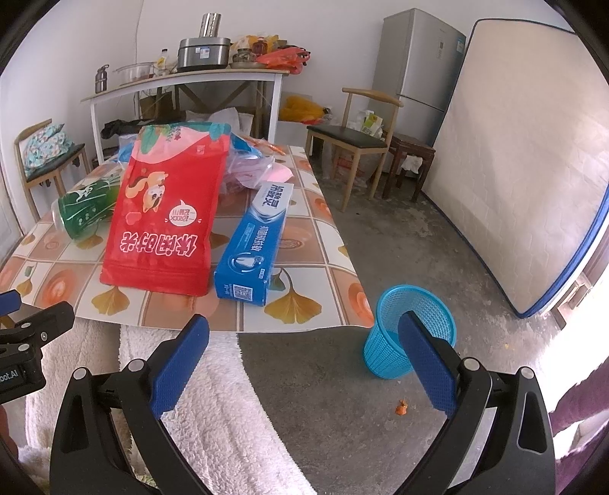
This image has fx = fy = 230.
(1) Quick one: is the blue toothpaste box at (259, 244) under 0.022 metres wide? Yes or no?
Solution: No.
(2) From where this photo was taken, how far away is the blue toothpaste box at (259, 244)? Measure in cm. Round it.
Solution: 23 centimetres.
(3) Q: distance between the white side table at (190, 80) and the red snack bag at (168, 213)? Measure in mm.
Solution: 1048 millimetres.
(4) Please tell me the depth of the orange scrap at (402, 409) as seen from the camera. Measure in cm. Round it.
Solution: 53 centimetres.
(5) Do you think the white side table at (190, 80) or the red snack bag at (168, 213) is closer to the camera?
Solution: The red snack bag.
